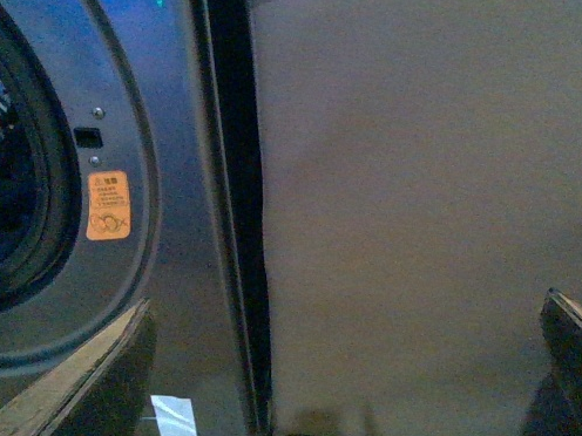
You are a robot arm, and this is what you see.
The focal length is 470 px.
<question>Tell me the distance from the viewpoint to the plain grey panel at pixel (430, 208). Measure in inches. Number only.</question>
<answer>13.7</answer>
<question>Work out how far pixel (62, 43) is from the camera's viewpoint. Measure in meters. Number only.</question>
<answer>0.296</answer>
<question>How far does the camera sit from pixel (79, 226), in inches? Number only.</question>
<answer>14.8</answer>
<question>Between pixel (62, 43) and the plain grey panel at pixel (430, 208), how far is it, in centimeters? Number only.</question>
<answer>27.6</answer>
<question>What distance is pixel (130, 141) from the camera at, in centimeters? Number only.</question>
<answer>32.9</answer>
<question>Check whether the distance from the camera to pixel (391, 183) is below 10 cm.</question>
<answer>No.</answer>
